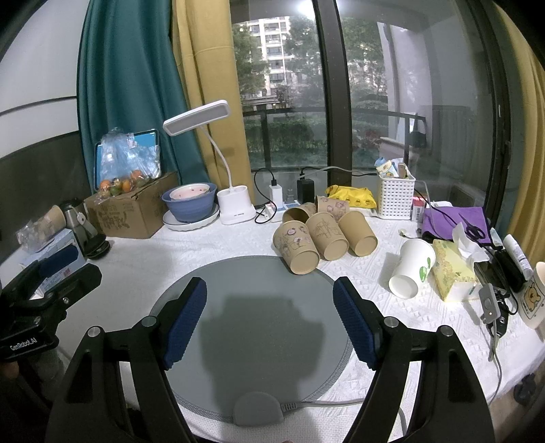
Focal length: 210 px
(1) With left and right reversed by mistake, which of the brown paper cup @ (292, 239) or the printed cup @ (417, 260) would be picked as 'the one on the right'?
Solution: the brown paper cup
(2) For a vector drawn from the brown paper cup @ (292, 239) to the printed cup @ (417, 260) in image coordinates, does its horizontal component point left or right?
Solution: right
